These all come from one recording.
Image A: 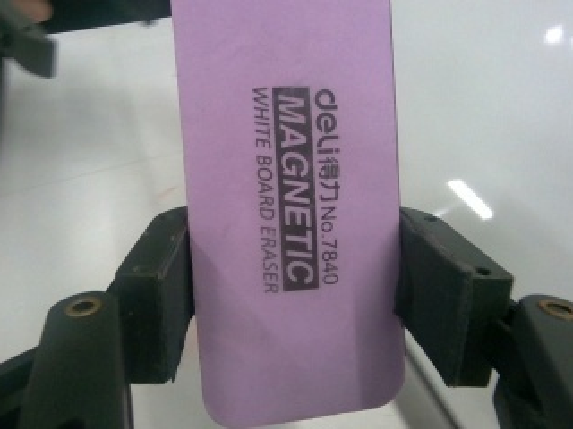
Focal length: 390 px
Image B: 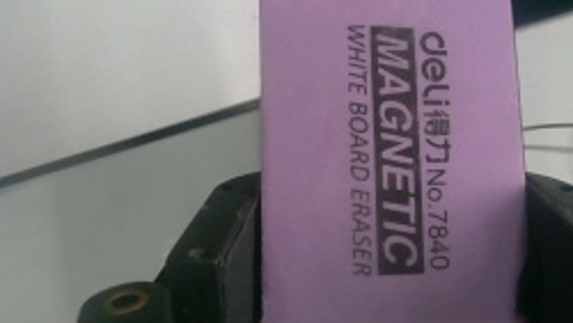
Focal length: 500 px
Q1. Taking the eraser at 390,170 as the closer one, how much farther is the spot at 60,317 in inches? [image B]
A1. 1.6 in

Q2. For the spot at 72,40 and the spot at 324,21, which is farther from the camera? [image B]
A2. The spot at 72,40

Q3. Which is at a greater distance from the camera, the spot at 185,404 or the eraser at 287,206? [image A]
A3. The spot at 185,404

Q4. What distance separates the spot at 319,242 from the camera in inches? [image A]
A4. 3.6 in

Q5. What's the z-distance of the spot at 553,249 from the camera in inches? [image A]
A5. 10.1 in

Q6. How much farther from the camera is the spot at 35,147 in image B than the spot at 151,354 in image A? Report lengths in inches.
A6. 5.7 in

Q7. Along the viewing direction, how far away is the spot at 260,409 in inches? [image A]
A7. 3.6 in

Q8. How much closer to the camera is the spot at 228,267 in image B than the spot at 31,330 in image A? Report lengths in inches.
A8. 4.9 in

